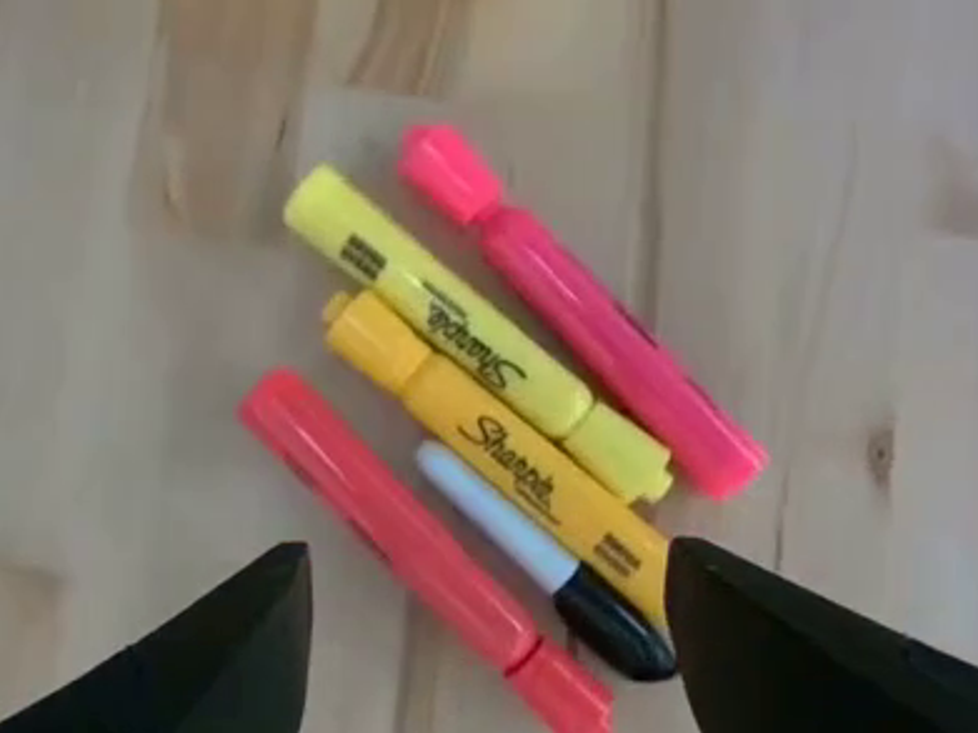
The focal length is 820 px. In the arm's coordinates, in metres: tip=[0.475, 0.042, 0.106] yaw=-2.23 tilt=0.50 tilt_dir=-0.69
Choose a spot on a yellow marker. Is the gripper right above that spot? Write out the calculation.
Yellow marker: pixel (328, 211)
Spot straight below the gripper: (463, 573)
Offset right in the image ≈ -0.035 m
Offset up in the image ≈ 0.091 m
Image right, in the arm's axes = (cos(yaw), sin(yaw)) = (cos(-2.23), sin(-2.23)) = (-0.612, -0.790)
Image up, in the arm's axes = (-sin(yaw), cos(yaw)) = (0.790, -0.612)
Move = offset right × image right + offset up × image up = -0.035 × (-0.612, -0.790) + 0.091 × (0.790, -0.612) = (0.093, -0.028) m
New position = tip + move = (0.475, 0.042) + (0.093, -0.028) = (0.568, 0.014) m
Distance to move = √(0.093² + (-0.028)²) = 0.097 m
Lined up (within 0.02 m)? 0.097 ≥ 0.02, so no
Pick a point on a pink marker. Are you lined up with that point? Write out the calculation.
Pink marker: pixel (719, 454)
Spot straight below the gripper: (463, 573)
Offset right in the image ≈ 0.065 m
Offset up in the image ≈ 0.031 m
Image right, in the arm's axes = (cos(yaw), sin(yaw)) = (cos(-2.23), sin(-2.23)) = (-0.612, -0.790)
Image up, in the arm's axes = (-sin(yaw), cos(yaw)) = (0.790, -0.612)
Move = offset right × image right + offset up × image up = 0.065 × (-0.612, -0.790) + 0.031 × (0.790, -0.612) = (-0.015, -0.070) m
New position = tip + move = (0.475, 0.042) + (-0.015, -0.070) = (0.460, -0.028) m
Distance to move = √((-0.015)² + (-0.070)²) = 0.072 m
Lined up (within 0.02 m)? 0.072 ≥ 0.02, so no
